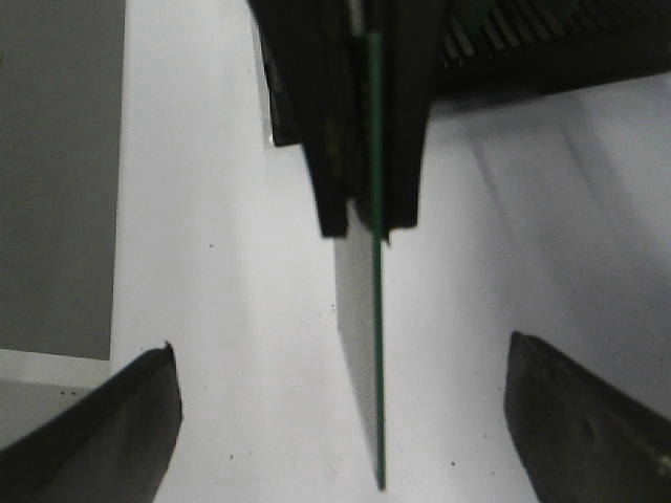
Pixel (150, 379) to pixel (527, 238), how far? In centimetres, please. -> Around 24.4 cm.
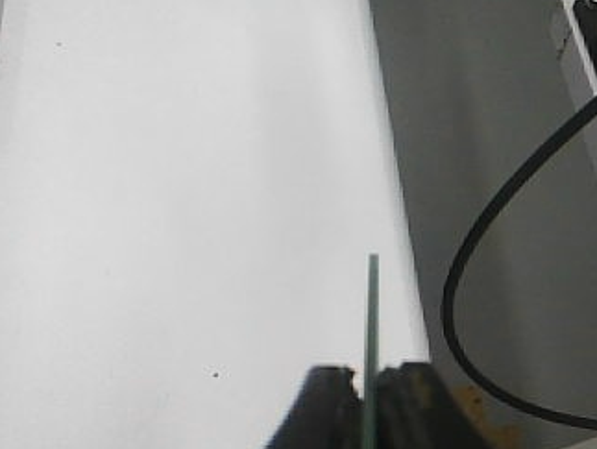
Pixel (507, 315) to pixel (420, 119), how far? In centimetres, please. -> Around 32.8 cm.
